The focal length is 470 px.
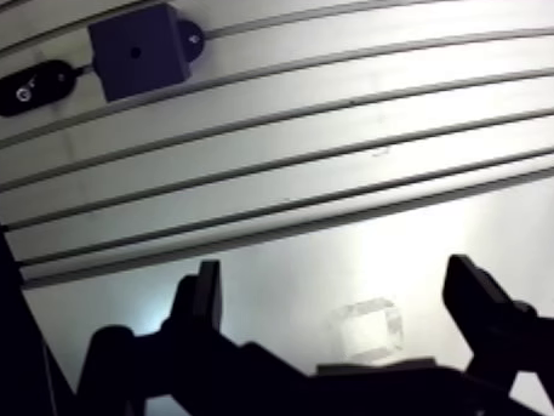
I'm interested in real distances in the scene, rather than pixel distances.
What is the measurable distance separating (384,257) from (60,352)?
17.17 inches

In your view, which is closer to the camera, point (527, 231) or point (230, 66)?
point (230, 66)

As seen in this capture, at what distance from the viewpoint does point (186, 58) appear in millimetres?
434

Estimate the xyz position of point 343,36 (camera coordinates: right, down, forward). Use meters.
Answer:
(0.070, -0.177, 0.457)

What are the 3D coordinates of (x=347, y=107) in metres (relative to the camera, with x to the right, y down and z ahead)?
(0.075, -0.107, 0.486)

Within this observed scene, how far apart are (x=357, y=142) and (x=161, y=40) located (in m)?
0.235

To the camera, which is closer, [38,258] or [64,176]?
[64,176]

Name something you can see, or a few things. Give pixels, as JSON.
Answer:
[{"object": "pale ring", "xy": [26, 91]}]

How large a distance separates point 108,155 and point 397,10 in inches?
13.75

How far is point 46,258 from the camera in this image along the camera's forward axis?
52.1cm

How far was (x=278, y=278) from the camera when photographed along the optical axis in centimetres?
53.6

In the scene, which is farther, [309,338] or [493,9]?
[309,338]

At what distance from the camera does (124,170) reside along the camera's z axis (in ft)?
1.603

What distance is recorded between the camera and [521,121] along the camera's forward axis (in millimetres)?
502

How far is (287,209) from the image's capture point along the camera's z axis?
1.711ft

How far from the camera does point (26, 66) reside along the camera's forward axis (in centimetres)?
43.8

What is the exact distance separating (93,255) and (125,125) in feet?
0.533

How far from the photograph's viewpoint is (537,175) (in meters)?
0.522
